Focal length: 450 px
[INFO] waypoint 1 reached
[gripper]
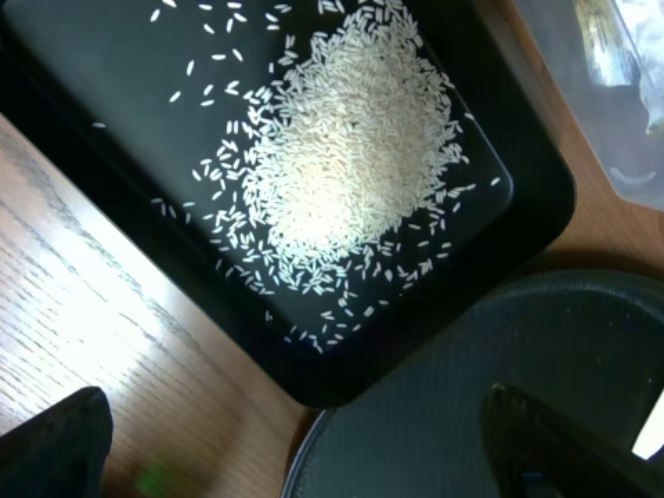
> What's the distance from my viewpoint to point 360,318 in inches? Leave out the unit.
11.2
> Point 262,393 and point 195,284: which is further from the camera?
point 262,393
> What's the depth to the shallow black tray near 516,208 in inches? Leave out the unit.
10.9
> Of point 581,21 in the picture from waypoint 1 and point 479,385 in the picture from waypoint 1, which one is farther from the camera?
point 479,385 in the picture from waypoint 1
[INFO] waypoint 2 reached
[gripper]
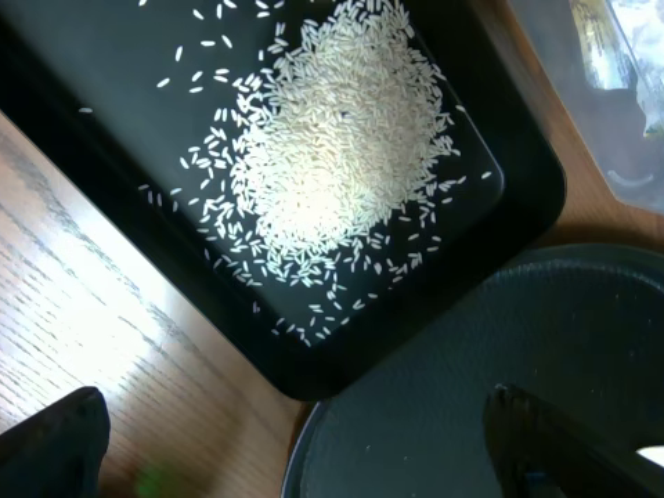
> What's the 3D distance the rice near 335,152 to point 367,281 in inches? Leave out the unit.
3.2
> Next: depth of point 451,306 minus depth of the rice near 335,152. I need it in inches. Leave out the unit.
1.7
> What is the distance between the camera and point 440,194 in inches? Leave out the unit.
10.7
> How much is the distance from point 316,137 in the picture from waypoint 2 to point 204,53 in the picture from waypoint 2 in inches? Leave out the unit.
2.8
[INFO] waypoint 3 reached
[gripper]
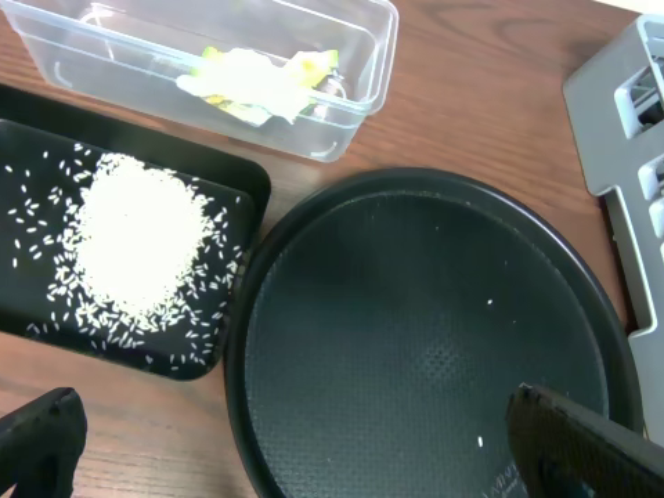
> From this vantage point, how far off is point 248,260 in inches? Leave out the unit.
15.3
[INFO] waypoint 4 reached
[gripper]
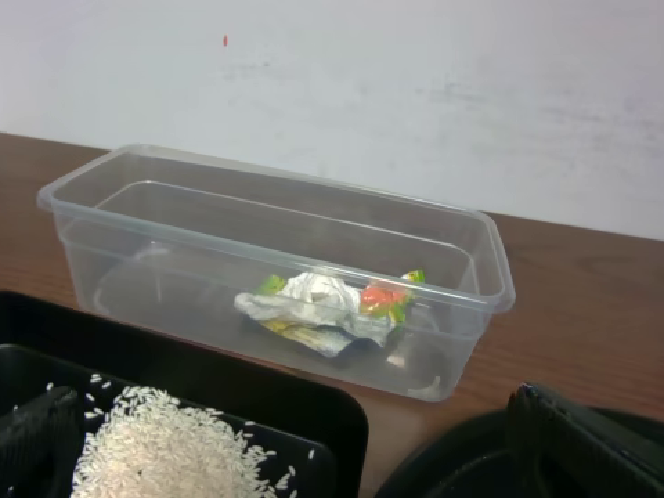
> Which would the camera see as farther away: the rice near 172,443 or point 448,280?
point 448,280
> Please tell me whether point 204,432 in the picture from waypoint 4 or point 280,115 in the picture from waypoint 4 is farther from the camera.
point 280,115 in the picture from waypoint 4
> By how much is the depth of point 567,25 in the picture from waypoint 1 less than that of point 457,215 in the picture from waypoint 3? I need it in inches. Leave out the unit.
8.1
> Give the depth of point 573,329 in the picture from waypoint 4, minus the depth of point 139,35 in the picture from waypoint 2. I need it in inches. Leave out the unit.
8.5
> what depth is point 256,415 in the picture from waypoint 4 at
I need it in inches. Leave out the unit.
11.3
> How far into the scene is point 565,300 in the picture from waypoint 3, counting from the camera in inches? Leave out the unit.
17.8
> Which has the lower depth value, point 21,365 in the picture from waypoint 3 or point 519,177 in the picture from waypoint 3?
point 21,365 in the picture from waypoint 3
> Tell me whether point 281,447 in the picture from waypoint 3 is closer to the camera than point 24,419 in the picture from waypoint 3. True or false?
False.
